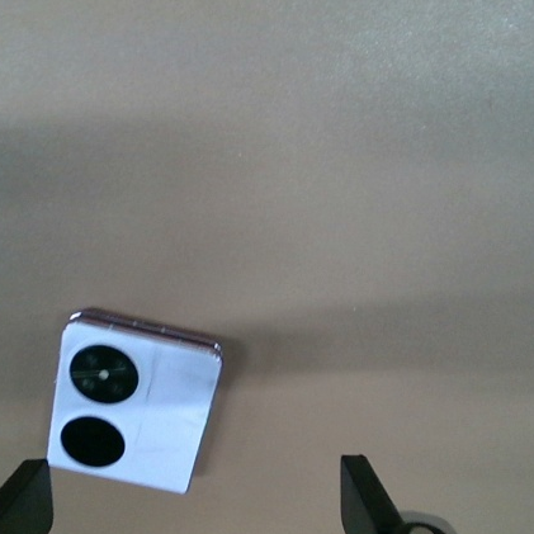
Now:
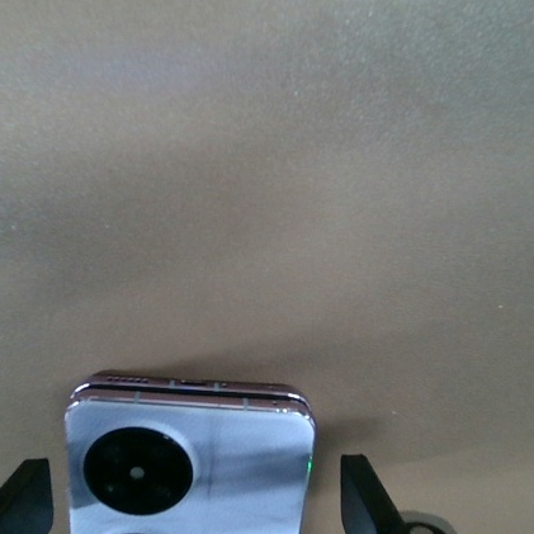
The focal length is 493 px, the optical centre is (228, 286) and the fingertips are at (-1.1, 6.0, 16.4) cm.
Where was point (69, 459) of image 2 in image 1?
[60, 361]
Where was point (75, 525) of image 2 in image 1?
[57, 404]
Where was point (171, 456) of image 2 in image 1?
[126, 368]
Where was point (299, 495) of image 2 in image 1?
[206, 407]
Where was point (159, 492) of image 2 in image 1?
[115, 390]
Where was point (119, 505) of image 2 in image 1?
[88, 394]
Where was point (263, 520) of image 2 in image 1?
[180, 421]
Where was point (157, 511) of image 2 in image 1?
[112, 403]
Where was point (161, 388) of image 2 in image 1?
[127, 324]
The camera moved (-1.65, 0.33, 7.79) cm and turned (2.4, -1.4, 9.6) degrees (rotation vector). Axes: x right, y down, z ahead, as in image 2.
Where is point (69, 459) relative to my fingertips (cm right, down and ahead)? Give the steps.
Match in image 1: (60, 361)
Lens distortion: small
Without the rotation = (60, 361) rotated by (-2.4, 1.4, -9.6) degrees = (88, 408)
Parallax in y = 408 - 459 = -51 px
Pixels from centre = 408 - 286 = 122 px
Depth = (focal length × move down - pixels from centre × move ahead) / parallax = (493 × 0.33 - 122 × 7.79) / (-51) = (162.69 - 950.38) / (-51) = -787.69 / (-51) = 15.4 cm
Right of the camera = (x - centre x) × depth / focal length = (69 - 228) × 15.4 / 493 = -5.0 cm
Down from the camera = (y - centre y) × depth / focal length = (459 - 286) × 15.4 / 493 = 5.4 cm
From the fingertips = (right, down, depth) - fingertips = (-5.0, 5.4, 15.4) - (-1.1, 6.0, 16.4) = (-3.9, -0.6, -1.0) cm
If I closed now, would that point be between the fingertips? maybe
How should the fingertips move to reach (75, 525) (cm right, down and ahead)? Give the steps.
Match in image 1: (57, 404)
Lens distortion: small
Without the rotation = (57, 404) rotated by (-2.4, 1.4, -9.6) degrees = (92, 451)
Parallax in y = 451 - 525 = -74 px
Pixels from centre = 451 - 286 = 165 px
Depth = (focal length × move down - pixels from centre × move ahead) / parallax = (493 × 0.33 - 165 × 7.79) / (-74) = (162.69 - 1285.35) / (-74) = -1122.66 / (-74) = 15.2 cm
Right of the camera = (x - centre x) × depth / focal length = (75 - 228) × 15.2 / 493 = -4.7 cm
Down from the camera = (y - centre y) × depth / focal length = (525 - 286) × 15.2 / 493 = 7.4 cm
From the fingertips = (right, down, depth) - fingertips = (-4.7, 7.4, 15.2) - (-1.1, 6.0, 16.4) = (-3.6, 1.4, -1.2) cm
If I closed now, would that point be between the fingertips? maybe
